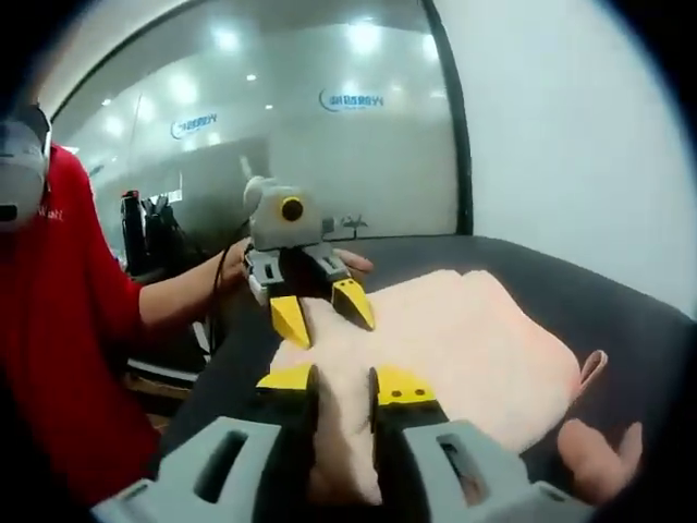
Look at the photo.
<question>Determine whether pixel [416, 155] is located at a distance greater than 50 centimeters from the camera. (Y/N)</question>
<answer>Y</answer>
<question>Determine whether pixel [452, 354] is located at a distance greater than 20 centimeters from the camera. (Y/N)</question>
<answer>N</answer>
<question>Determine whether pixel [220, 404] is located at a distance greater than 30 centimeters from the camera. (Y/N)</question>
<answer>N</answer>
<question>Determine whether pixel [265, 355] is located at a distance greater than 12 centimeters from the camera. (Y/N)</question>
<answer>Y</answer>
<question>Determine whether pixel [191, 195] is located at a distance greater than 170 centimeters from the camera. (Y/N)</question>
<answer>N</answer>
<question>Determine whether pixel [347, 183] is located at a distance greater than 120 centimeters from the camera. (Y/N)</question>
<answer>N</answer>
